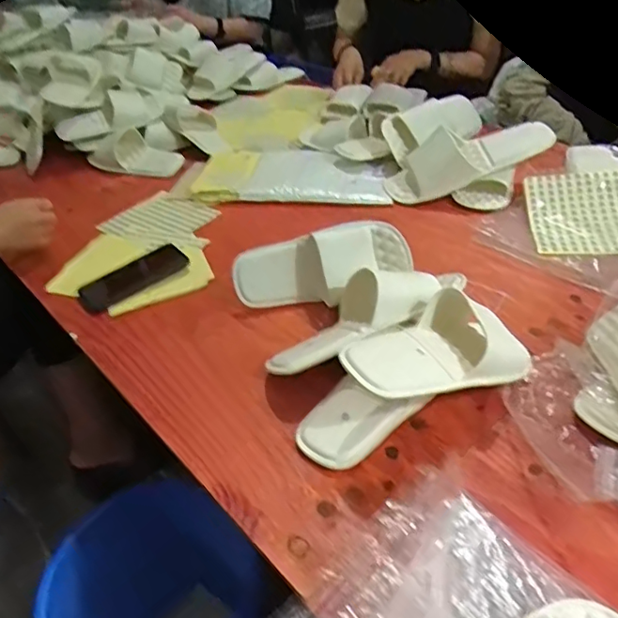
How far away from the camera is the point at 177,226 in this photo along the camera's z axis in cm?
95.6

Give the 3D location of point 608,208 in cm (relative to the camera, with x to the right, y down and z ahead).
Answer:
(44.3, -14.9, 85.3)

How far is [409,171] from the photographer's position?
988mm

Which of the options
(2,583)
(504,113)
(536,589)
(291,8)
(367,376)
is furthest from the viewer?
(291,8)

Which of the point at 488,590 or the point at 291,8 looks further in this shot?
the point at 291,8

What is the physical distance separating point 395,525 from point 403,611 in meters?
0.07

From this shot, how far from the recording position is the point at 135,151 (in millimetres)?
1219

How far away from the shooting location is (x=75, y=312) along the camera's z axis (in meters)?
0.82

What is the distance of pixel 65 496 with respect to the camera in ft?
4.01

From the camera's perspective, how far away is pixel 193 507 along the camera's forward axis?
2.846ft

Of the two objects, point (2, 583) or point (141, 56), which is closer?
point (2, 583)

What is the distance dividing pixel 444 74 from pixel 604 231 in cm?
72.4

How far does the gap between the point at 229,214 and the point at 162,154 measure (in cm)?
32.5

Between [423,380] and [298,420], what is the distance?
144 mm

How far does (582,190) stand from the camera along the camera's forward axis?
0.88m

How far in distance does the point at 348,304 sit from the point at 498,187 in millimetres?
379

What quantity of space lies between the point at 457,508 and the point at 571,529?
11.4 cm

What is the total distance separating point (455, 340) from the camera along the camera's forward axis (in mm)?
685

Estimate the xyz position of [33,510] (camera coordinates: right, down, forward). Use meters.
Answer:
(-0.590, 0.432, 1.234)

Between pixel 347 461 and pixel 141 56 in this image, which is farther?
pixel 141 56

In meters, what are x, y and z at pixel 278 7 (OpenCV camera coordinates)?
(-0.119, -1.176, 2.251)

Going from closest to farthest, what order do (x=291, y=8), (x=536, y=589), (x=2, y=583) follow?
(x=536, y=589) < (x=2, y=583) < (x=291, y=8)

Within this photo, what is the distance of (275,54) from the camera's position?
2.44 m
